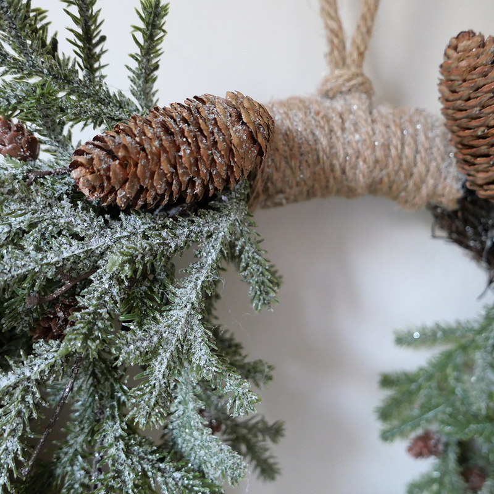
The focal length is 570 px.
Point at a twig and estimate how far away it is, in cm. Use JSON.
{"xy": [55, 415], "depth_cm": 25.4}
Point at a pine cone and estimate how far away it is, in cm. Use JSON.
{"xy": [176, 152], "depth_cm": 24.7}
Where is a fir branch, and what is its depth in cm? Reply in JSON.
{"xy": [186, 326], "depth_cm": 24.5}
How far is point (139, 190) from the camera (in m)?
0.248
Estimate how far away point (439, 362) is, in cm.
37.2
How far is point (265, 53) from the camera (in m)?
0.361
